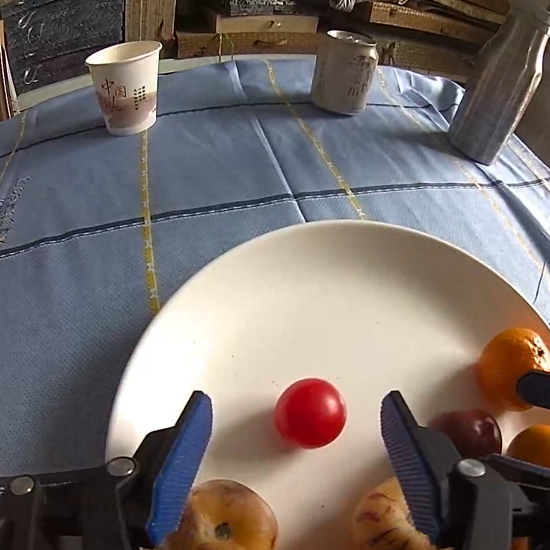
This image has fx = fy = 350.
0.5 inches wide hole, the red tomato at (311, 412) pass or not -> nope
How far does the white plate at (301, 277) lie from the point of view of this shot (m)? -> 0.194 metres or so.
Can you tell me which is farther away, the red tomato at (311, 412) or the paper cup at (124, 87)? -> The more distant is the paper cup.
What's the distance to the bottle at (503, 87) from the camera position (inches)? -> Its depth is about 10.8 inches.
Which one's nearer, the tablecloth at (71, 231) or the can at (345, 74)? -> The tablecloth, it seems.
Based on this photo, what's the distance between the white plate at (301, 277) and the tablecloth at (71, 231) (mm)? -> Roughly 172 millimetres in a straight line.
